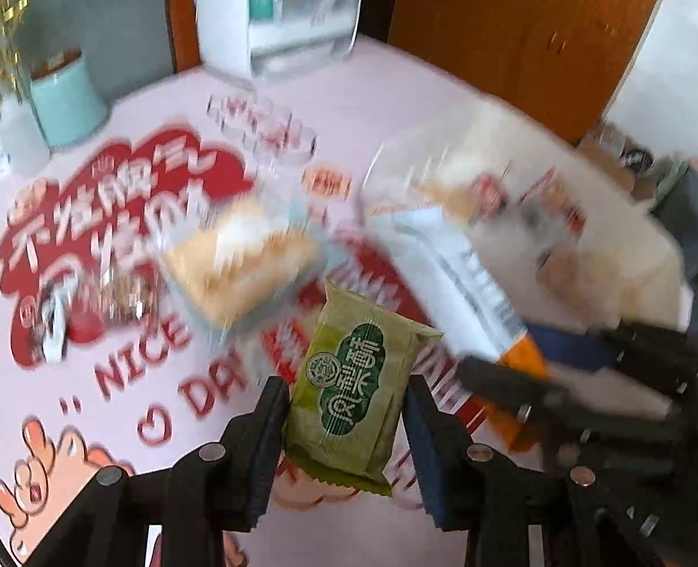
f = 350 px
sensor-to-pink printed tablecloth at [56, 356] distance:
22.0 centimetres
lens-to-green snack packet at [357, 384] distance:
10.6 centimetres
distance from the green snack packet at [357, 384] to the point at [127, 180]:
39.1 centimetres
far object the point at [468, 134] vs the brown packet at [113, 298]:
The point at [468, 134]
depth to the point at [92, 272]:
27.6 centimetres
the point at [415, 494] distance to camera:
21.4 centimetres
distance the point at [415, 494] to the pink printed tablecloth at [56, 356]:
31.0 centimetres
